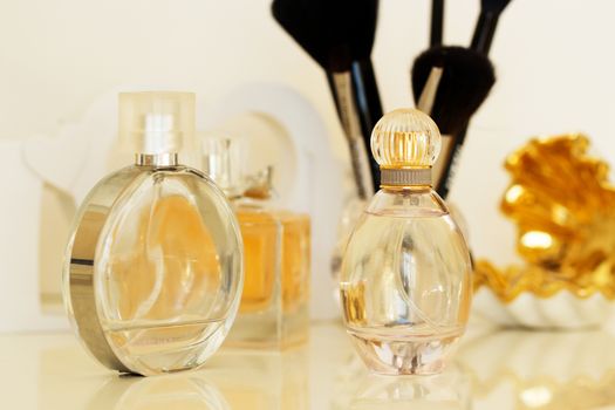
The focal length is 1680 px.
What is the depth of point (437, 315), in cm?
73.3
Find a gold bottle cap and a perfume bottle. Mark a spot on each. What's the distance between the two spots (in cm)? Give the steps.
Gold bottle cap: at (405, 148), depth ≈ 72.8 cm
Perfume bottle: at (155, 250), depth ≈ 74.2 cm
Offset in the image plane ≈ 11.8 cm
Depth offset = 74.2 - 72.8 = 1.4 cm
Total distance = √(offset in the image plane² + depth offset²) = √(11.8² + 1.4²) = 11.9 cm
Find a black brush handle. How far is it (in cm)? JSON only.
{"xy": [367, 108], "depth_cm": 83.5}
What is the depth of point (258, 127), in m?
0.912
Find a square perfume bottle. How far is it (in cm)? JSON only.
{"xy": [264, 253], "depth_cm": 79.1}
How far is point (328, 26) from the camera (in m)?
0.808
